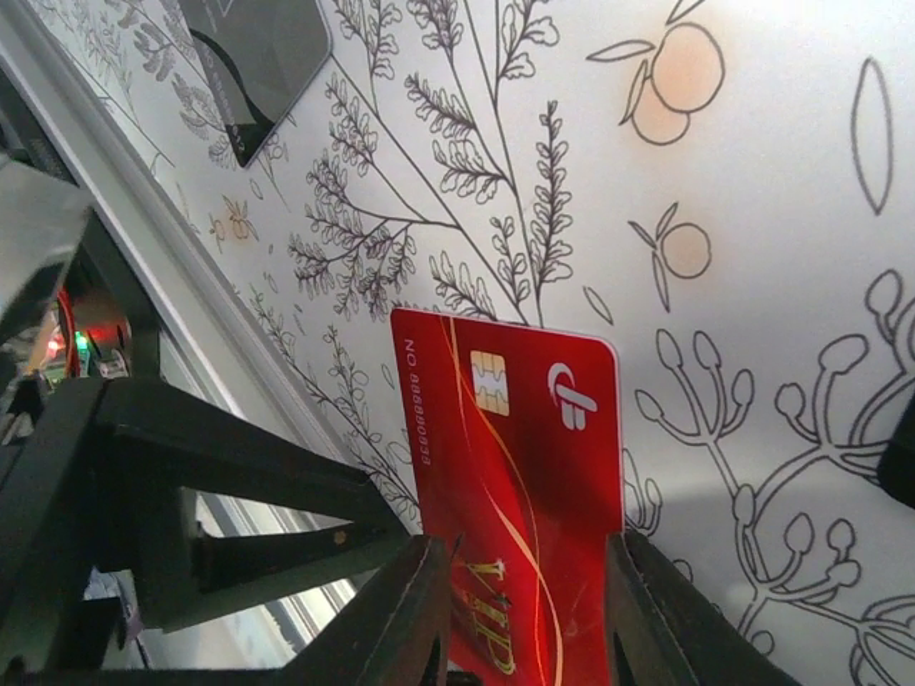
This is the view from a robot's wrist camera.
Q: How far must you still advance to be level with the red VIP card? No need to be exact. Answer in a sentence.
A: Only counting the approach direction, the red VIP card is forward of the fingertip plane by 2 centimeters.
